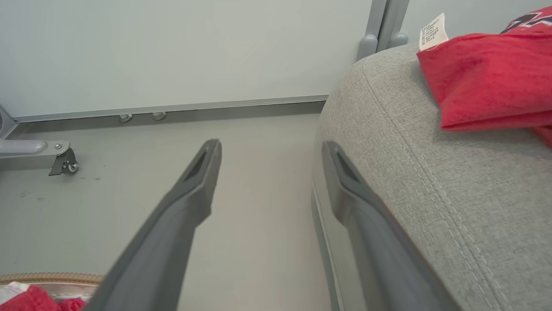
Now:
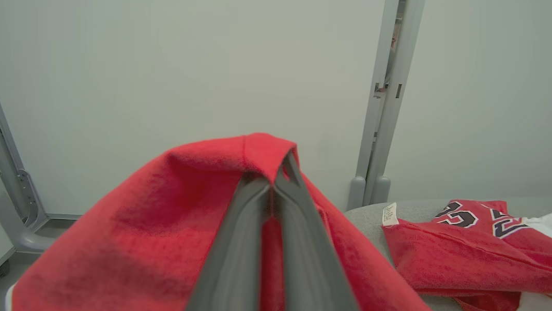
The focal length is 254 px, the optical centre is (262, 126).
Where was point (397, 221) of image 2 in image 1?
[446, 38]
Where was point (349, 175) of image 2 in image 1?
[357, 36]
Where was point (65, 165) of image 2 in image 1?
[8, 56]
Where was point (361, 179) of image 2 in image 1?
[372, 38]
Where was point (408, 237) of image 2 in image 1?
[470, 51]
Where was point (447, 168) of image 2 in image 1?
[480, 17]
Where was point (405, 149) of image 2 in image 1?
out of view
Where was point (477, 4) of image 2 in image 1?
out of view
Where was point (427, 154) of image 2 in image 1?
out of view
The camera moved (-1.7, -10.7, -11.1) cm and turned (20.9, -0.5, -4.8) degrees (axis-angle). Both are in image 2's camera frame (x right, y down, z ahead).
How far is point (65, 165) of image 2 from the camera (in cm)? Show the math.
In image 1: (8, 56)
Lens distortion: too large to triangulate
Depth ≈ 69.8 cm
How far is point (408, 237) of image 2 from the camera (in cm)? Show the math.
In image 1: (470, 51)
Lens distortion: too large to triangulate
Depth ≈ 29.9 cm
